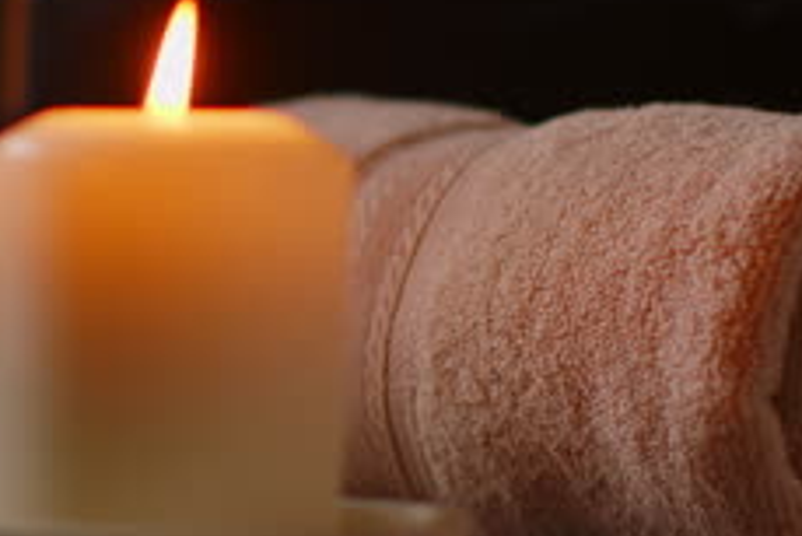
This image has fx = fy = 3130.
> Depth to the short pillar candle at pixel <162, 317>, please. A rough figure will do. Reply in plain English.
The short pillar candle at pixel <162, 317> is at a depth of 54 cm.
